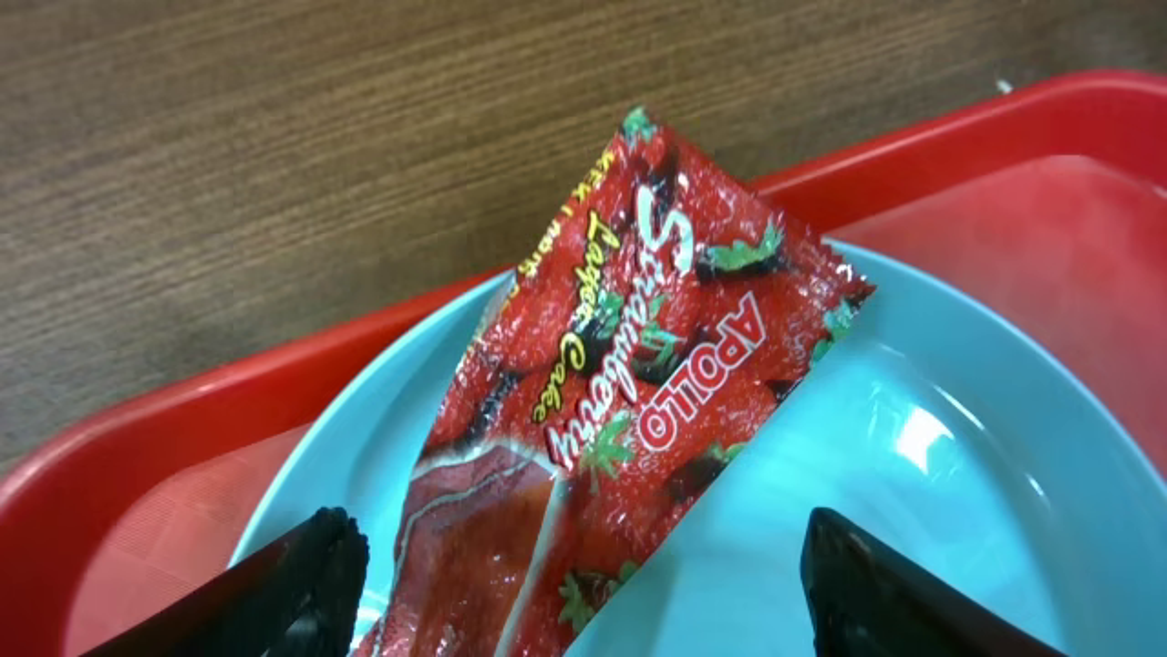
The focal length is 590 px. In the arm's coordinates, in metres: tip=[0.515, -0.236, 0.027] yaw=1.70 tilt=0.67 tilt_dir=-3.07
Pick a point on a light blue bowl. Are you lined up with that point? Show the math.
Light blue bowl: pixel (941, 435)
Going straight down, the gripper lands at: (578, 539)
Gap right in the picture ≈ 0.078 m
Gap up in the picture ≈ 0.018 m
Picture right, in the arm's axes = (cos(yaw), sin(yaw)) = (cos(1.70), sin(1.70)) = (-0.129, 0.992)
Picture up, in the arm's axes = (-sin(yaw), cos(yaw)) = (-0.992, -0.129)
Move = gap right · picture right + gap up · picture up = 0.078 · (-0.129, 0.992) + 0.018 · (-0.992, -0.129) = (-0.028, 0.075) m
New position = tip + move = (0.515, -0.236) + (-0.028, 0.075) = (0.487, -0.161) m
Distance to move = √((-0.028)² + 0.075²) = 0.080 m
Lined up (within 0.02 m)? 0.080 ≥ 0.02, so no
